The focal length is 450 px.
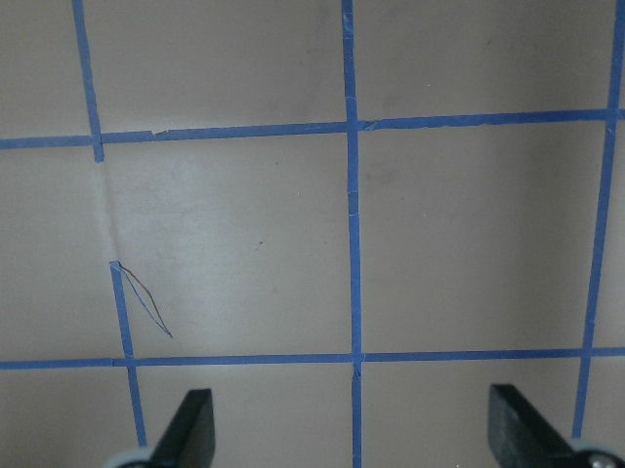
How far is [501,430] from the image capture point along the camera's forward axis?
0.442ft

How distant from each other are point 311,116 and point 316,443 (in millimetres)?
358

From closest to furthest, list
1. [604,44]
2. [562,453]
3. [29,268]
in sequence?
1. [562,453]
2. [604,44]
3. [29,268]

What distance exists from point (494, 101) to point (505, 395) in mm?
349

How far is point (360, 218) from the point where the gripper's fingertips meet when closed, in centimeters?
30.1

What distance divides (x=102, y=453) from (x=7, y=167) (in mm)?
339

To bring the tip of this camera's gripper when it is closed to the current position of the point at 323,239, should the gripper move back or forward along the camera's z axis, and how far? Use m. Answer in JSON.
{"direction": "forward", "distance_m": 0.296}

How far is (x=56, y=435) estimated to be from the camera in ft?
1.722

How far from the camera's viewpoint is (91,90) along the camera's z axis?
42.9cm

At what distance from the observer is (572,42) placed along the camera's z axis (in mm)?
404

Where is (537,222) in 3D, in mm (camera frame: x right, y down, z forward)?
(218, -11, 444)

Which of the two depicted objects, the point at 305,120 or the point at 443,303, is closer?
the point at 305,120

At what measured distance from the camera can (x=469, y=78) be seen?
0.414 meters

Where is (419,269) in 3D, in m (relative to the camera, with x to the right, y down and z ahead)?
(0.106, 0.036, 0.460)

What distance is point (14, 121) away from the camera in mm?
439

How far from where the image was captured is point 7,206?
0.460 m

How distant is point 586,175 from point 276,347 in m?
0.353

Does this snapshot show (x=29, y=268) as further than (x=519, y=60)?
Yes

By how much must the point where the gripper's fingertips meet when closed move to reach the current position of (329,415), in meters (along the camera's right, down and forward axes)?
(0.005, 0.145, 0.345)

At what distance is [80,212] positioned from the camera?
1.504 ft

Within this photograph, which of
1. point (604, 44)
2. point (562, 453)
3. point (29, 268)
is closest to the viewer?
point (562, 453)

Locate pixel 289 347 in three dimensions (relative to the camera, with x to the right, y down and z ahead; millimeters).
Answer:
(-27, 122, 486)

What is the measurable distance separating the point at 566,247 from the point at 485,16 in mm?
234

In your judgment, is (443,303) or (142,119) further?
(443,303)

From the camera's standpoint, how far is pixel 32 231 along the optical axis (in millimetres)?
465

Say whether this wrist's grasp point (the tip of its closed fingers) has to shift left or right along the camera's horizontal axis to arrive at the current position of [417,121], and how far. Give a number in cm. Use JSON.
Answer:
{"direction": "right", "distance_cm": 8.5}

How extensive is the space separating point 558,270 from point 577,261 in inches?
0.80
